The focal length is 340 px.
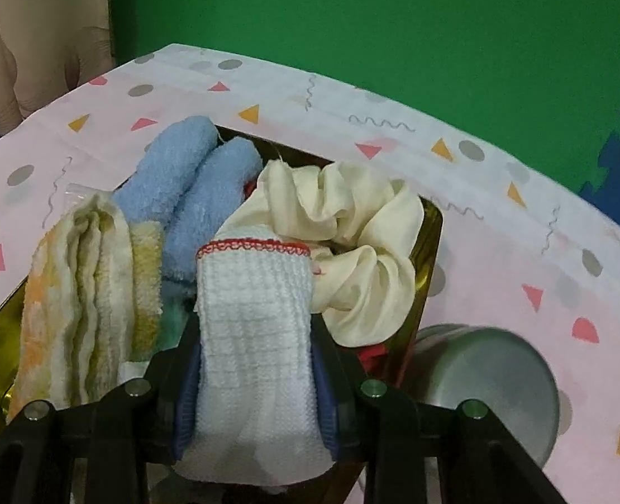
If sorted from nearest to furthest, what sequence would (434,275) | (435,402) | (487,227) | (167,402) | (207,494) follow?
(167,402), (207,494), (435,402), (434,275), (487,227)

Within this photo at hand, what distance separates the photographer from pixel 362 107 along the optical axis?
344 mm

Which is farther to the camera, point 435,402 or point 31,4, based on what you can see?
point 31,4

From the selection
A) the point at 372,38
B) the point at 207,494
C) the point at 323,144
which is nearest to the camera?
the point at 207,494

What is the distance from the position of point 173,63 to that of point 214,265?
0.409m

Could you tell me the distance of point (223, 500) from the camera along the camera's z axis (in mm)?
105

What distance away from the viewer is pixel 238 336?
0.097 metres

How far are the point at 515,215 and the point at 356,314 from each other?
0.222 metres

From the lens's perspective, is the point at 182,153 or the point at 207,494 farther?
the point at 182,153

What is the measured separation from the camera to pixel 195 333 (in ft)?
0.321

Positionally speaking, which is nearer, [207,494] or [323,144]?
[207,494]

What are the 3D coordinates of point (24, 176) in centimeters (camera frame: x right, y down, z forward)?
(-26.1, -6.8, 23.1)

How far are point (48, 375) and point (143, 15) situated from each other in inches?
24.24

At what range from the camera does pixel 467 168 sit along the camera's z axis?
299mm

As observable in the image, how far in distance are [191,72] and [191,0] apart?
15.1 centimetres

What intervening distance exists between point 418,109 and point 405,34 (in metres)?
0.087

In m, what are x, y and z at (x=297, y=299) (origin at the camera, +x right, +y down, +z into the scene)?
(-0.004, 0.015, 0.107)

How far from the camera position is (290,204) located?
135 millimetres

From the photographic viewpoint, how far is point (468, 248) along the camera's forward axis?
9.44 inches

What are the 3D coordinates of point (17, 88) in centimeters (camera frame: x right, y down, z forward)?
(-39.9, -22.7, 30.5)

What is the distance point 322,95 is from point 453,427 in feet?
1.157

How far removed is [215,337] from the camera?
96 mm

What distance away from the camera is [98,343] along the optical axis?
9.0 centimetres
